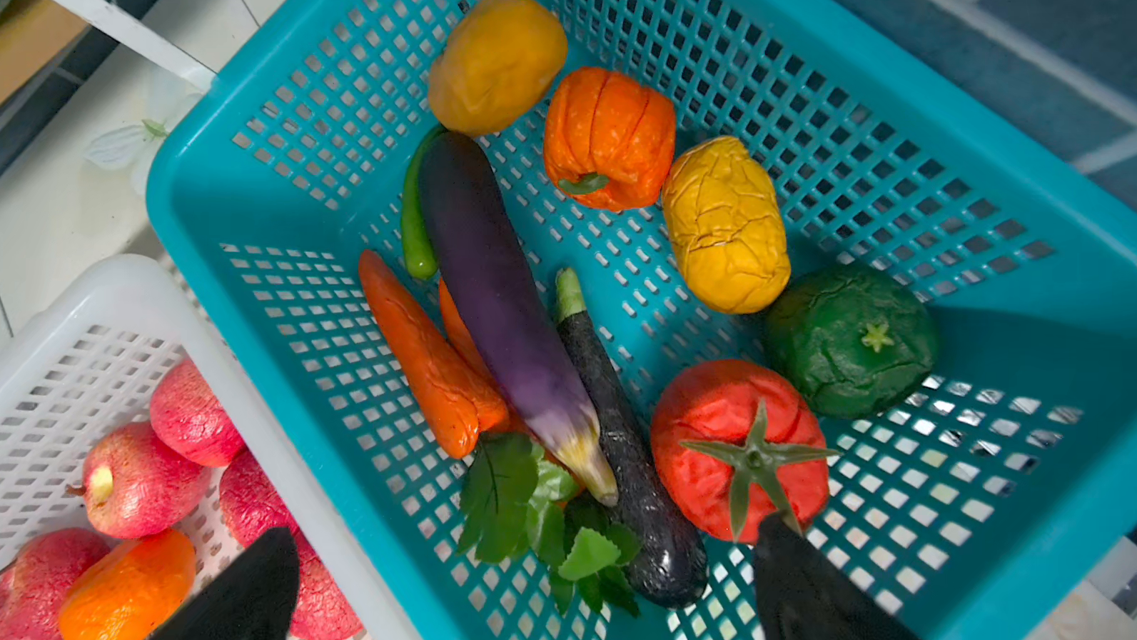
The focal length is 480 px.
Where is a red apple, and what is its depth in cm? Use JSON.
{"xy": [193, 426], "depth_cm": 25.4}
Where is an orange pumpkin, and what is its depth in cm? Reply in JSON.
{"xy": [612, 122], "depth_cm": 23.4}
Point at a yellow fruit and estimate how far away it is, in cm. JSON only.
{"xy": [498, 66], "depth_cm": 25.7}
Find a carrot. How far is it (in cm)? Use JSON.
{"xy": [465, 408], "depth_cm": 22.7}
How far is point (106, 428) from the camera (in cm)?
28.5
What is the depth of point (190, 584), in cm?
28.2
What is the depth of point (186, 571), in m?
0.279
